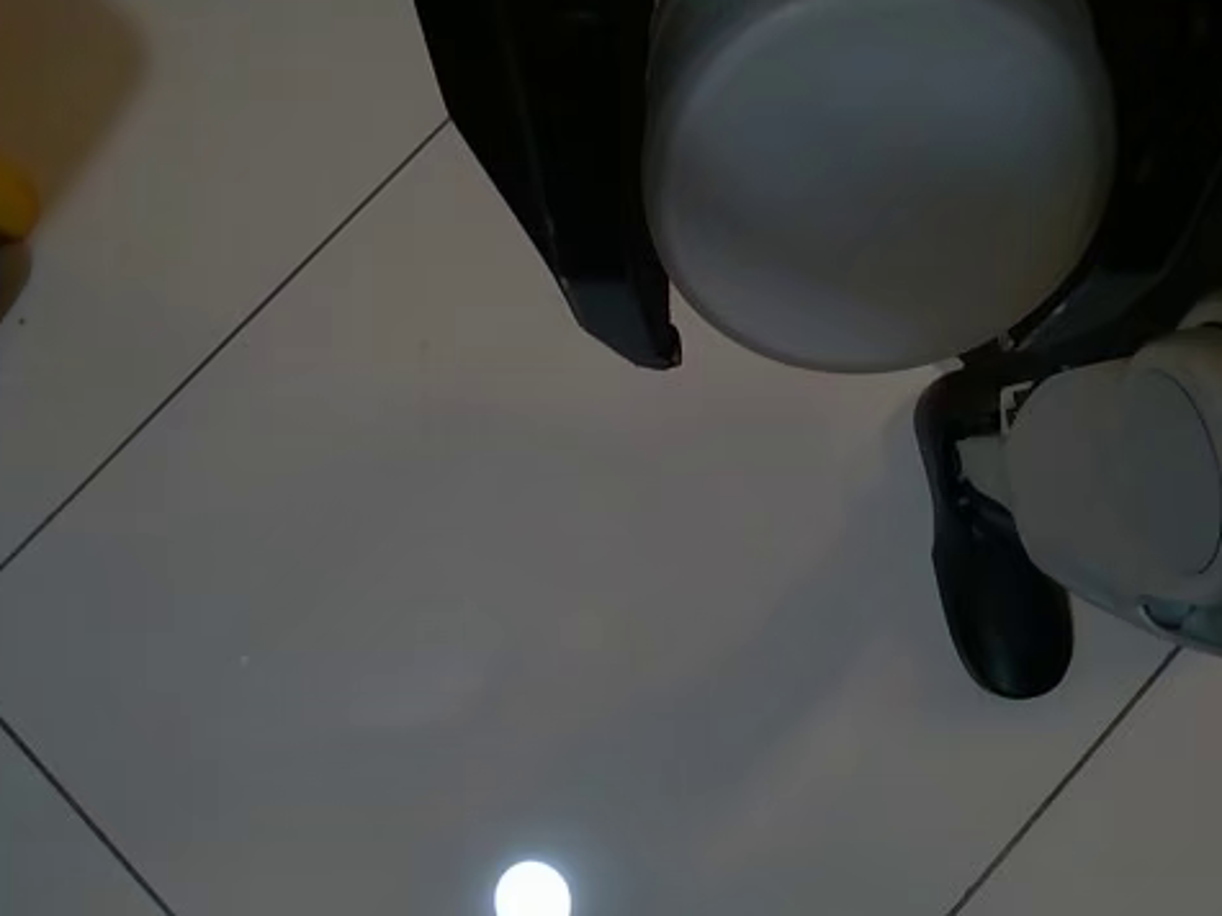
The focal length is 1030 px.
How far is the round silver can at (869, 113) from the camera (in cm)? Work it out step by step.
Actual span ≈ 3.5 cm
Edges: (649, 113), (1112, 113)
Span in pixels = 1112 − 649 = 463 px
Depth = focal length × actual span ÷ span in pixels = 1030 × 3.5 ÷ 463 = 7.8 cm
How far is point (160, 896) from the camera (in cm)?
57.1
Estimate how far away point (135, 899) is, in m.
0.572
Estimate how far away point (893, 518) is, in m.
0.577
